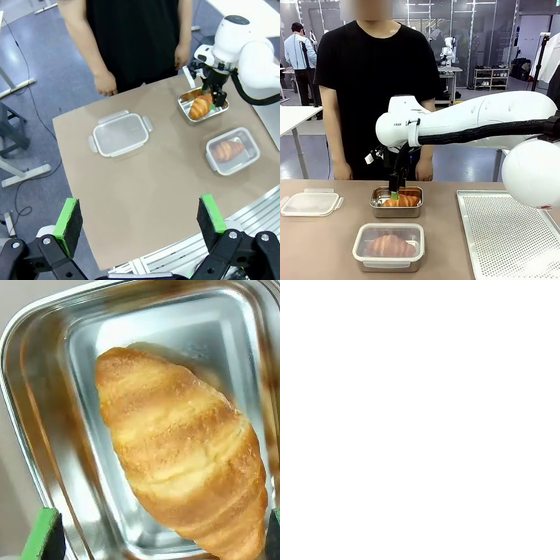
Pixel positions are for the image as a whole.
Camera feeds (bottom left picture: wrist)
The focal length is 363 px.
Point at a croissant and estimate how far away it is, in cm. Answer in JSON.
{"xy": [184, 453], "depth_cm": 15.9}
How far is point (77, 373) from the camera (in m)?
0.194
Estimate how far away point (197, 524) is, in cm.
17.2
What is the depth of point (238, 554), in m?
0.195
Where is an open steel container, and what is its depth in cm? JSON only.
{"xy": [34, 367], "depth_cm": 16.4}
